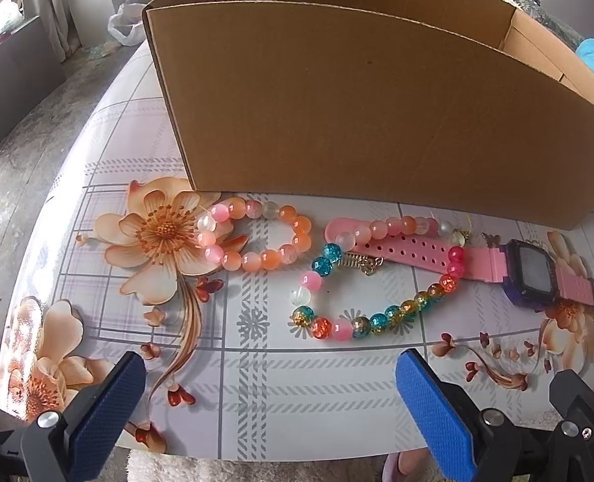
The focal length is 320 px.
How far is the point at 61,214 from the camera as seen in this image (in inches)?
6.45

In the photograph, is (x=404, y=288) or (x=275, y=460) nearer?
(x=275, y=460)

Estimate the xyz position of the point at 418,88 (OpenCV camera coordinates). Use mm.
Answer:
(50, -63, 111)

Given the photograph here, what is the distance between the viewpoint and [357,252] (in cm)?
16.3

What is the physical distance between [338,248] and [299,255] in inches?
0.84

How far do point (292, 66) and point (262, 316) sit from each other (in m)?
0.11

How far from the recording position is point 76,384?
0.377 feet

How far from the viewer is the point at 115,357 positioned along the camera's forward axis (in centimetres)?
12.6

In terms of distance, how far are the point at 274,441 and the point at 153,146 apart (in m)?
0.20

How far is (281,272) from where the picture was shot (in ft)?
0.52

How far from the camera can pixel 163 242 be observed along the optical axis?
0.16m

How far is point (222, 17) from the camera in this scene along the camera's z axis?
0.289 feet

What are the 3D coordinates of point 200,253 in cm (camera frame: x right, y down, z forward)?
(-5.1, 0.6, 16.1)

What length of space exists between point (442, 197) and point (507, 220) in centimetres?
6.6

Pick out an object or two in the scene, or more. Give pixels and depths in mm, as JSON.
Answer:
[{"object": "floral table", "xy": [269, 377], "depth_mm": 132}]

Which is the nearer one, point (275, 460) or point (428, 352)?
point (275, 460)

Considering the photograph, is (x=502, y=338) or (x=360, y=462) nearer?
(x=502, y=338)

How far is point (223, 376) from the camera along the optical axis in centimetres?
13.0
